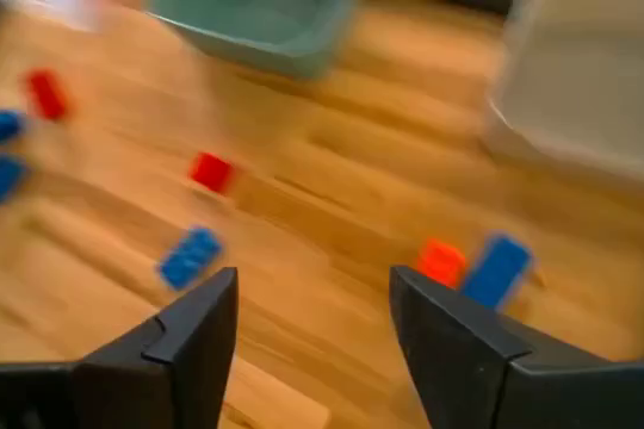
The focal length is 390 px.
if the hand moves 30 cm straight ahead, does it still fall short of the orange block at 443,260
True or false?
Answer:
False
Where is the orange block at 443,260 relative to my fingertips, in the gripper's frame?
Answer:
12.7 cm right; 9.6 cm down; 20.0 cm forward
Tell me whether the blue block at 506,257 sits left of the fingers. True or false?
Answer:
False
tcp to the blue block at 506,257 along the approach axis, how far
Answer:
19.1 cm
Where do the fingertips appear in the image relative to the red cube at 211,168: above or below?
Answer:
Below
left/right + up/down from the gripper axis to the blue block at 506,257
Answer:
17.5 cm right; 8.9 cm down
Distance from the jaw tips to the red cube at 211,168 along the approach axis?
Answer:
30.3 cm
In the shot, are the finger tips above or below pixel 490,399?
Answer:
Above
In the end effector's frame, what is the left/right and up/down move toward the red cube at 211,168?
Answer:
8.5 cm left; 4.1 cm down
